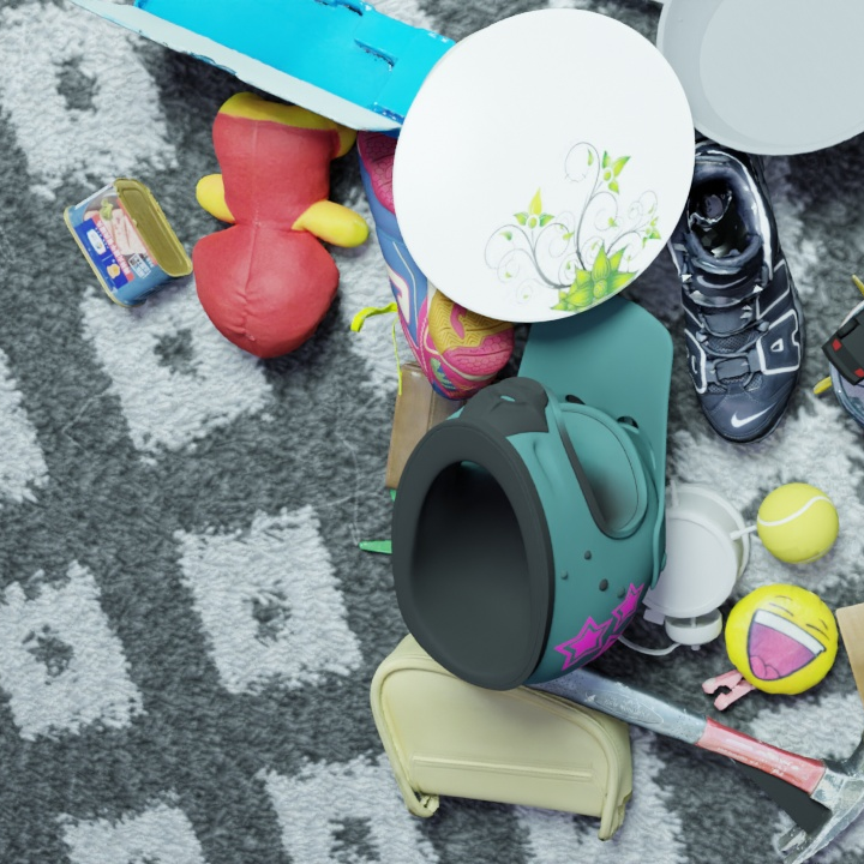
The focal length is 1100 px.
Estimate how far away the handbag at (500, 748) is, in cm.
98.4
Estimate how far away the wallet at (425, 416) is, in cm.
95.3
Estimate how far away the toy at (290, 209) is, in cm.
91.0
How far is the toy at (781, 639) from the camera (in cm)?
92.5
